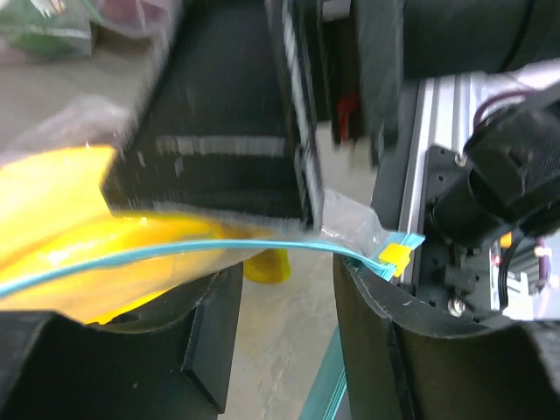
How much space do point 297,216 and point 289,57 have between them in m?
0.040

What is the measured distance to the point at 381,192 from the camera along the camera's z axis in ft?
1.138

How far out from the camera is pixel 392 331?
0.065m

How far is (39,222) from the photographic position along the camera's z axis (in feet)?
0.520

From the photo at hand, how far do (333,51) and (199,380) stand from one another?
9.0 cm

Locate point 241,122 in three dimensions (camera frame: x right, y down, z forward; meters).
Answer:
(-0.011, -0.023, 0.089)

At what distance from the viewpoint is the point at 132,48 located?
357 mm

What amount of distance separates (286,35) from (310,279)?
0.227m

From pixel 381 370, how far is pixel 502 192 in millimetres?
208

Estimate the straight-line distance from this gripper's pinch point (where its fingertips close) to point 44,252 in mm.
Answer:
110

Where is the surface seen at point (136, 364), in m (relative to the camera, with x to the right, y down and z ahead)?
(-0.023, 0.024, 0.052)

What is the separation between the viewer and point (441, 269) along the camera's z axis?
0.299 meters

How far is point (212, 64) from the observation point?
8.4cm

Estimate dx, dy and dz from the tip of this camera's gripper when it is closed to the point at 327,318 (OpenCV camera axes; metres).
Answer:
(0.033, 0.065, 0.117)

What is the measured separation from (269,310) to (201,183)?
0.176 meters

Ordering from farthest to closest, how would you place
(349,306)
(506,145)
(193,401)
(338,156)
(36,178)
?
(338,156) > (506,145) > (36,178) > (349,306) > (193,401)

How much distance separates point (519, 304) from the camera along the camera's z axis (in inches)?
12.19

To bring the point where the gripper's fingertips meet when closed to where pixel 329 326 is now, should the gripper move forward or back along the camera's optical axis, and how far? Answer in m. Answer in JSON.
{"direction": "forward", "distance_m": 0.114}

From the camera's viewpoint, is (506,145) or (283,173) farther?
(506,145)

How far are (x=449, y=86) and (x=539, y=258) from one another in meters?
0.254

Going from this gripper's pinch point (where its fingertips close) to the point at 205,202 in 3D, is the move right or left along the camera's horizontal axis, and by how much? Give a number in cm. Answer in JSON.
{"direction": "left", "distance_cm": 2.5}

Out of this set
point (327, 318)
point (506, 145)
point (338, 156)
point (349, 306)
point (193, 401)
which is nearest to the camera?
point (193, 401)

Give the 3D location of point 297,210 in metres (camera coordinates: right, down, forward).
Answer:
(0.003, 0.000, 0.093)

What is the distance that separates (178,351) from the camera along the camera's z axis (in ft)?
0.219

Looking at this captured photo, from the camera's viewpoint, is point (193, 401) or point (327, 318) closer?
point (193, 401)

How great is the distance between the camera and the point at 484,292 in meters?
0.297

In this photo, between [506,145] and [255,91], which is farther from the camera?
[506,145]
